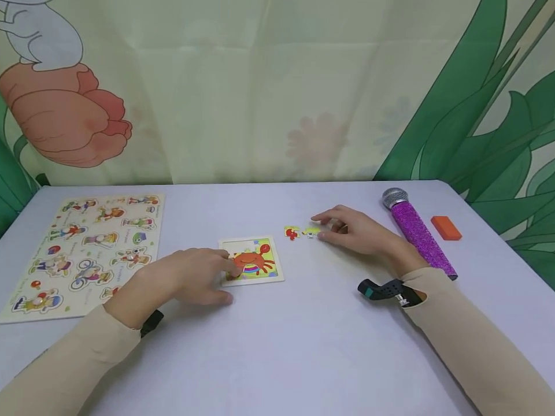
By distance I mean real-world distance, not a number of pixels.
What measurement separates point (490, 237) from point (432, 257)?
17.9 centimetres

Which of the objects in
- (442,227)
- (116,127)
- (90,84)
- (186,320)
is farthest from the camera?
(442,227)

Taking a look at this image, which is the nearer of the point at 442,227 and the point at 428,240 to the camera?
the point at 428,240

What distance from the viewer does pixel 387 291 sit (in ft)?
1.431

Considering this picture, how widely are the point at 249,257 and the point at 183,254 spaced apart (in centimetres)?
15.4

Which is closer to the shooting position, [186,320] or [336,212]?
[186,320]

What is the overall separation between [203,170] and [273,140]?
7.38 inches

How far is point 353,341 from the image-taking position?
1.336ft

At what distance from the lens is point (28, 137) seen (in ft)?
1.605

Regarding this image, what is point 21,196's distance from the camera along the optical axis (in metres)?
0.516

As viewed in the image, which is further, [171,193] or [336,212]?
[171,193]

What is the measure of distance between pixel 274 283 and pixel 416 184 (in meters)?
0.479

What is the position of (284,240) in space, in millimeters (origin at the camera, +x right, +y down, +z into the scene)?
(12, 72, 540)

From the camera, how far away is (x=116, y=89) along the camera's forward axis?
1.563 feet

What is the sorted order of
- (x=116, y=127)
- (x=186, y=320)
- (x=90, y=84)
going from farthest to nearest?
1. (x=116, y=127)
2. (x=90, y=84)
3. (x=186, y=320)

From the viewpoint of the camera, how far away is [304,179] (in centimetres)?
72.0

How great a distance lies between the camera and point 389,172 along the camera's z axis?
741 mm

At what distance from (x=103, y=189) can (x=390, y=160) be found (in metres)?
0.706

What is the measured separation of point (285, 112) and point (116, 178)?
1.426 ft

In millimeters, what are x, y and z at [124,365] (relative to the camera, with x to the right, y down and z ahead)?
(-211, 241, 347)

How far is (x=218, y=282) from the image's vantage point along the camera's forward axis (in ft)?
1.485

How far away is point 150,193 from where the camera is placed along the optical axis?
599 mm

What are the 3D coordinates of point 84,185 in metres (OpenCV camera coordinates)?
(-0.472, -0.062, 0.608)
